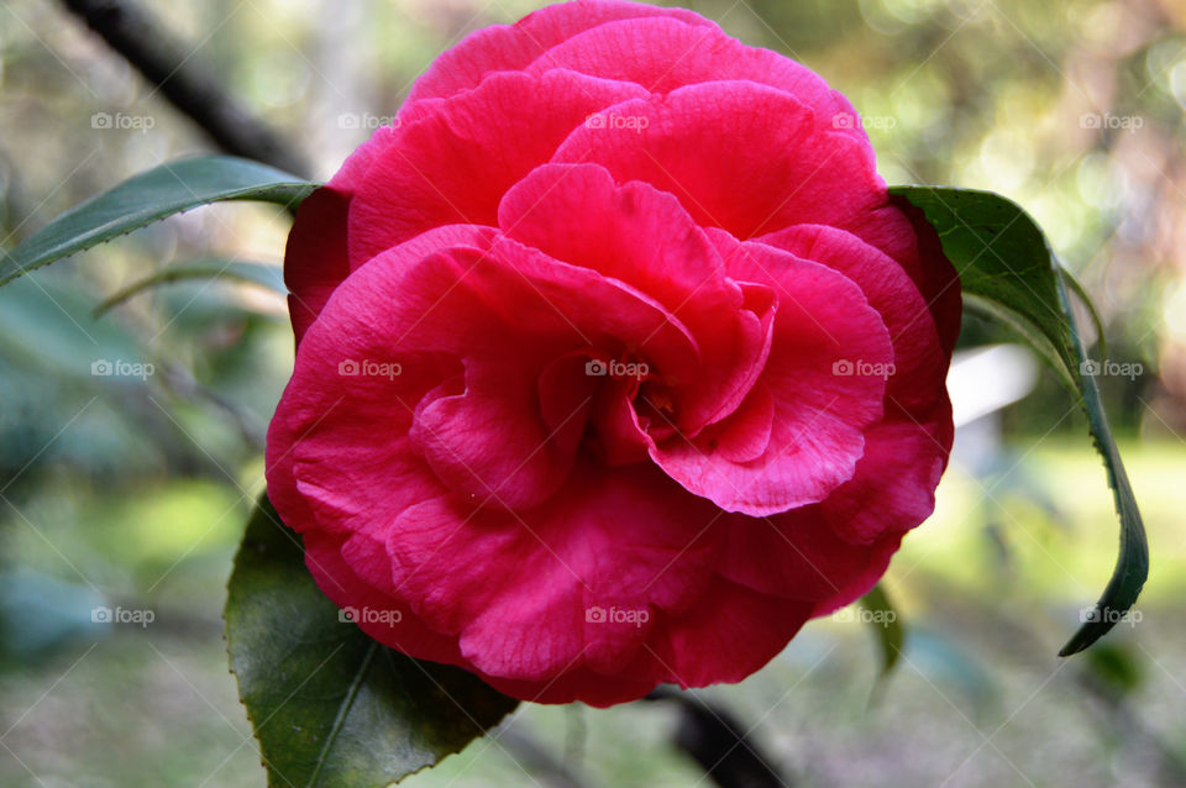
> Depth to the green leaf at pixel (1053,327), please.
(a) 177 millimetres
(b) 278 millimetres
(a)
